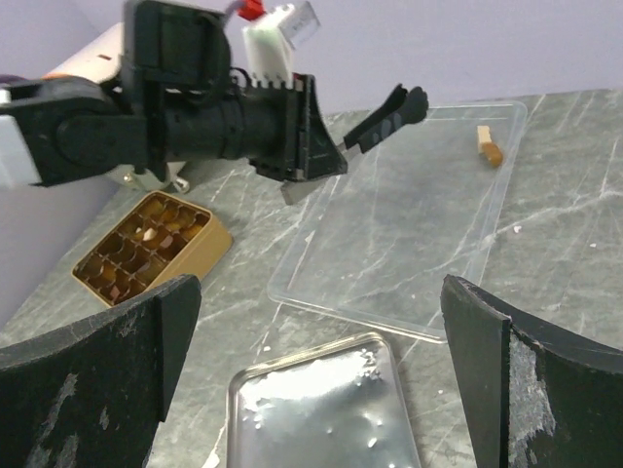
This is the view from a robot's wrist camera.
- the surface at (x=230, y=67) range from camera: 0.331 metres
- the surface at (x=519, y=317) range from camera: 0.097 metres
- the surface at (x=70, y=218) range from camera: 0.825 metres
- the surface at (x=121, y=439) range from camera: 0.099 metres
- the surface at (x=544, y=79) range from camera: 0.577 metres
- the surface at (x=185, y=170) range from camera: 0.829 metres
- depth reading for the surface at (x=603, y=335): 0.360 metres
